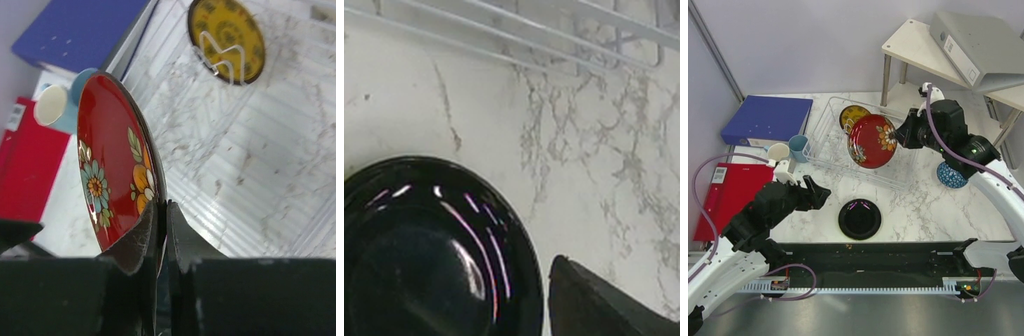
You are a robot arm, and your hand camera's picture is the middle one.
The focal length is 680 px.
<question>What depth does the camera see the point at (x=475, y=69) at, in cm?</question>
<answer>The camera is 42.6 cm from the point at (x=475, y=69).</answer>
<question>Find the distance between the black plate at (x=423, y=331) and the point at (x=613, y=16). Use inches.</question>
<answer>I'd say 7.3 in.</answer>
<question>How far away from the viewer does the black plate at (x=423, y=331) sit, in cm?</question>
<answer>The black plate at (x=423, y=331) sits about 35.3 cm away.</answer>
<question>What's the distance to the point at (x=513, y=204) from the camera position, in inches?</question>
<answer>Estimated at 16.7 in.</answer>
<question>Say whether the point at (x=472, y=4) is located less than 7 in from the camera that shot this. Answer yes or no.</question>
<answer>No</answer>
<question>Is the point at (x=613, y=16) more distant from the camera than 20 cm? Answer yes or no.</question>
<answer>Yes</answer>
